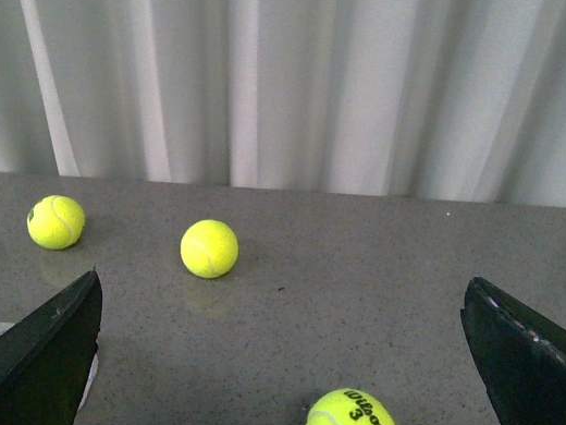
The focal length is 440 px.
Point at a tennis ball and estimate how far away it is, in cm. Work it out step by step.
Position in the image: (346, 417)
Opposite edges: (308, 416), (390, 416)
Size in the image = 390 - 308 = 82 px
Physical size ≈ 6.0 cm
Depth = focal length * physical size / size in the image = 440 * 6.0 / 82 = 32.2 cm
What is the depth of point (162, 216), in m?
0.644
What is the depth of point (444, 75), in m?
0.632
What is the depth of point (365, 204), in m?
0.683
